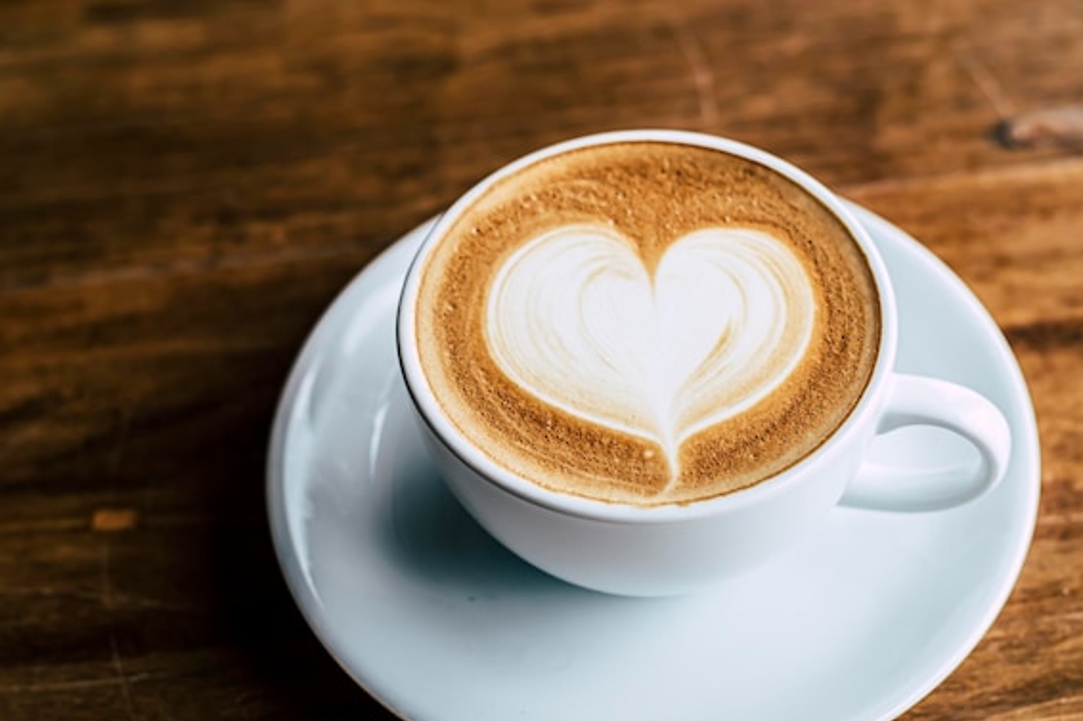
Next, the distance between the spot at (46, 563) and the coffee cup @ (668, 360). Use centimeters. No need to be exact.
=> 15 centimeters
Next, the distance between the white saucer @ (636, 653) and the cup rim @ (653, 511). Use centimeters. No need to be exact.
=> 4 centimeters
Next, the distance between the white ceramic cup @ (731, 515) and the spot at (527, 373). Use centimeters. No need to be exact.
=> 5 centimeters
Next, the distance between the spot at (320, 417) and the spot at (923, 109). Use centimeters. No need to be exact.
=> 19 centimeters
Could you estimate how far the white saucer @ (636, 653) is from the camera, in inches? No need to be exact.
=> 14 inches
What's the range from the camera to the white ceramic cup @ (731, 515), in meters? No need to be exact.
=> 0.34 meters
